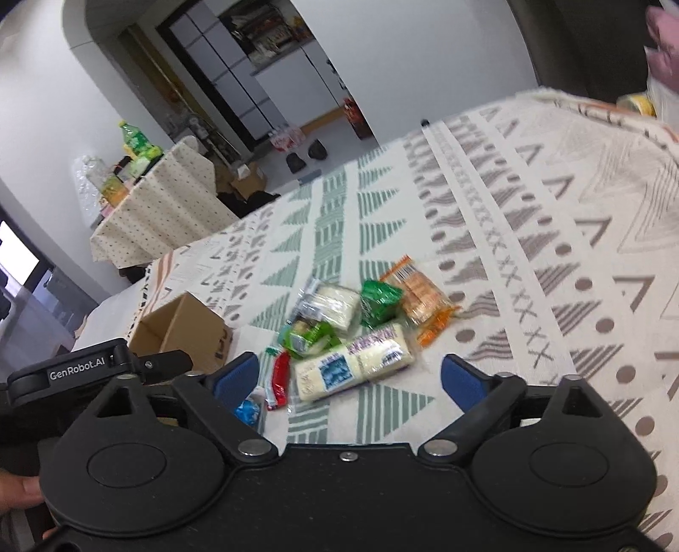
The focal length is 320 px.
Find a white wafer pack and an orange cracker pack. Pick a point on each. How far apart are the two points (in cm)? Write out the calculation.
White wafer pack: pixel (354, 361), depth ~ 27.5 cm
Orange cracker pack: pixel (418, 297), depth ~ 29.0 cm
Gap across the image ~ 8.1 cm
Depth gap = 29.0 - 27.5 = 1.5 cm
Total distance = sqrt(gap across the image**2 + depth gap**2) = sqrt(8.1**2 + 1.5**2) = 8.2 cm
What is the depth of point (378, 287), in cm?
30.9
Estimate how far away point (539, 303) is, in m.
0.239
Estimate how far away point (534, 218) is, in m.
0.296
